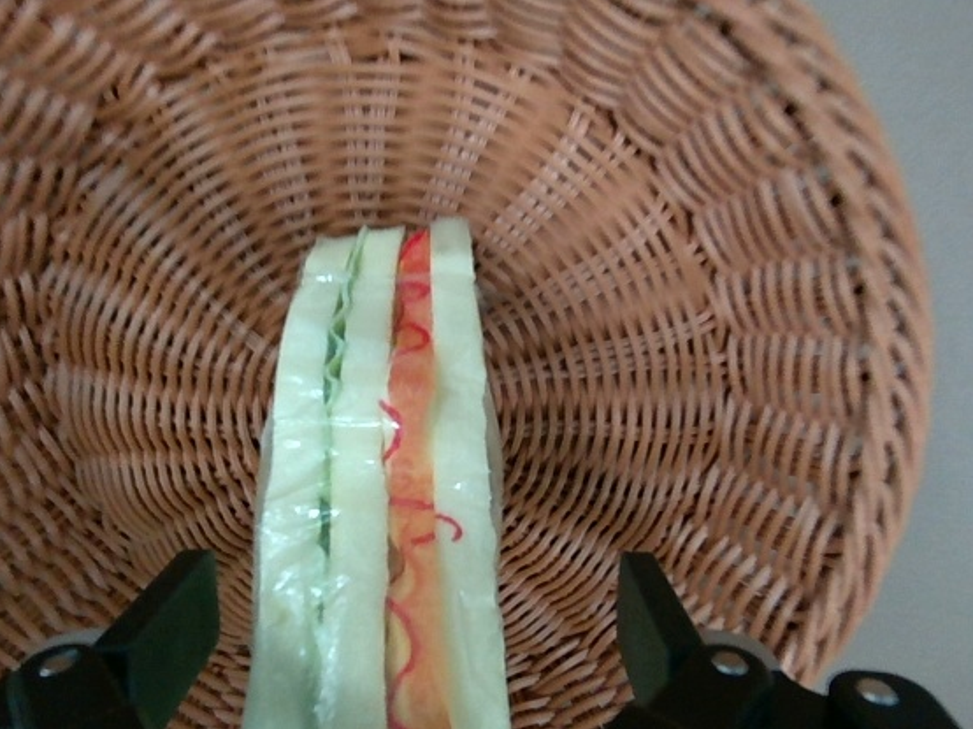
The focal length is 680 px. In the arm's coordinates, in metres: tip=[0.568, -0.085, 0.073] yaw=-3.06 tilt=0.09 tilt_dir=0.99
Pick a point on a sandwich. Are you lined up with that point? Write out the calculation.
Sandwich: pixel (381, 531)
Where the gripper would land: (423, 563)
Gap right in the picture ≈ -0.005 m
Gap up in the picture ≈ 0.022 m
Picture right, in the arm's axes = (cos(yaw), sin(yaw)) = (cos(-3.06), sin(-3.06)) = (-0.997, -0.082)
Picture up, in the arm's axes = (-sin(yaw), cos(yaw)) = (0.082, -0.997)
Move = gap right · picture right + gap up · picture up = -0.005 · (-0.997, -0.082) + 0.022 · (0.082, -0.997) = (0.007, -0.022) m
New position = tip + move = (0.568, -0.085) + (0.007, -0.022) = (0.575, -0.107) m
Distance to move = √(0.007² + (-0.022)²) = 0.023 m
Lined up (within 0.02 m)? 0.023 ≥ 0.02, so no
